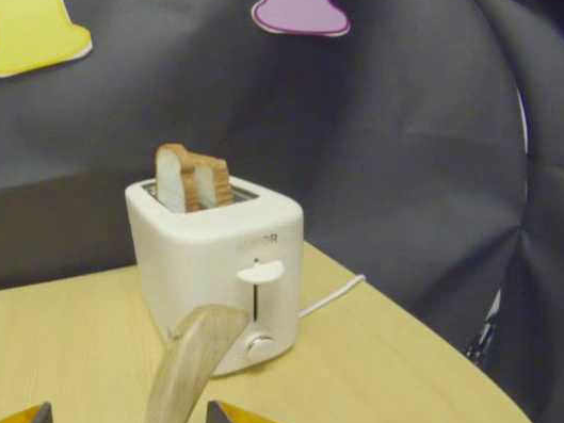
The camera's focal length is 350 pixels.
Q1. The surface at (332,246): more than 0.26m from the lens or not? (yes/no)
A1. Yes.

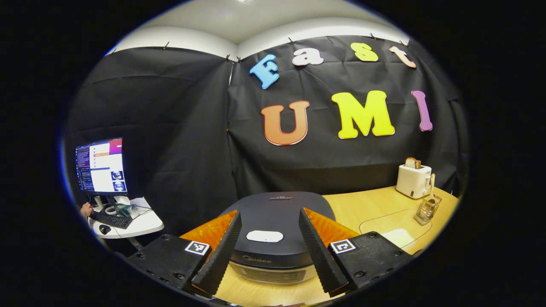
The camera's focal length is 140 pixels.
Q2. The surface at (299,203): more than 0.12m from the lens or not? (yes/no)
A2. Yes.

